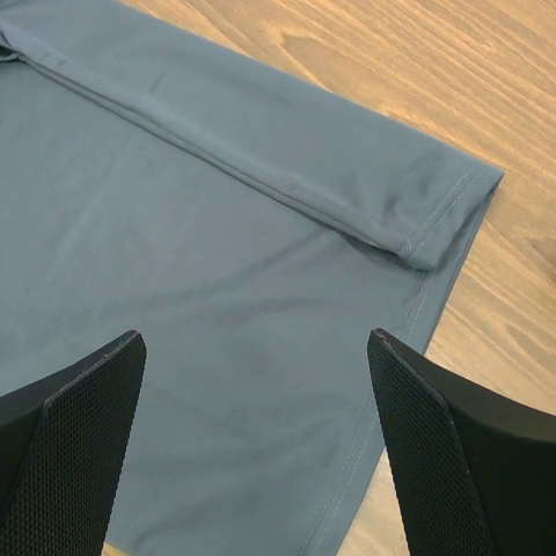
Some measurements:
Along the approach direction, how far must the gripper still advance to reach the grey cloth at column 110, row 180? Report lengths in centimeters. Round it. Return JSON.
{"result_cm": 20}

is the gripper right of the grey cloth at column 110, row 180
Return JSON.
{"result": true}

